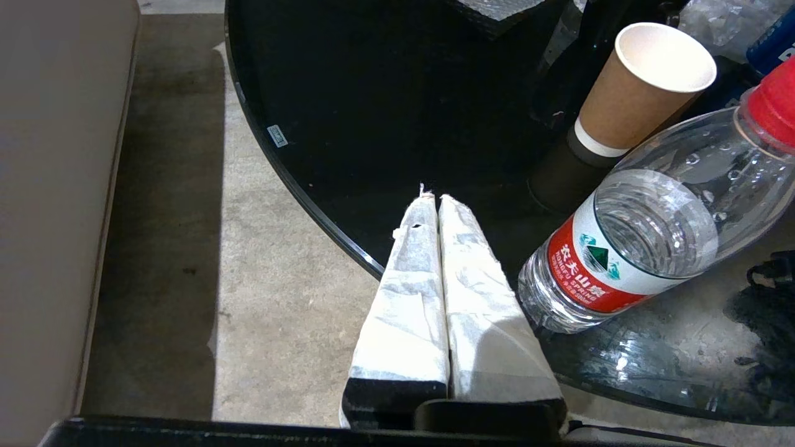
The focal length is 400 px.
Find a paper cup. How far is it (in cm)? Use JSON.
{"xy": [661, 69], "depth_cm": 32.7}
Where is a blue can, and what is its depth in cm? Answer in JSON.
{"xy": [771, 50], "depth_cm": 44.0}
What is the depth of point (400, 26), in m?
0.446
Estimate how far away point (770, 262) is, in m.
0.345
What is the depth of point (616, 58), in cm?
30.9
